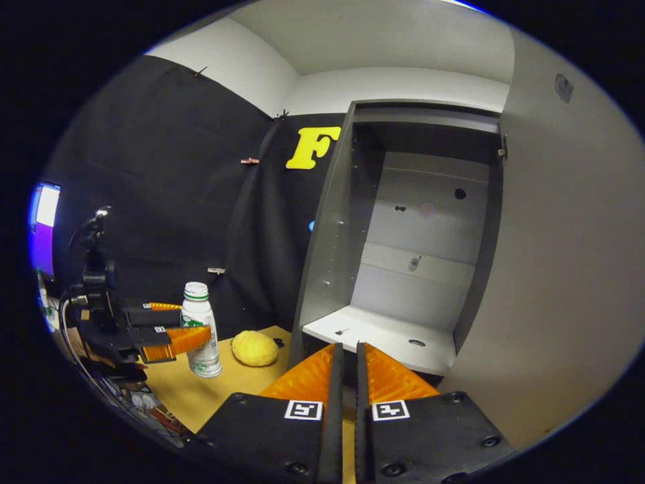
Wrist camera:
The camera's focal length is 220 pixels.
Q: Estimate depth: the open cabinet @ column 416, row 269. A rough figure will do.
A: 576 mm
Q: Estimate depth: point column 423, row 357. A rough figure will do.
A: 344 mm
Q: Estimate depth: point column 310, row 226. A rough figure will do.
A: 950 mm
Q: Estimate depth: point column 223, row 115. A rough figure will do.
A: 911 mm
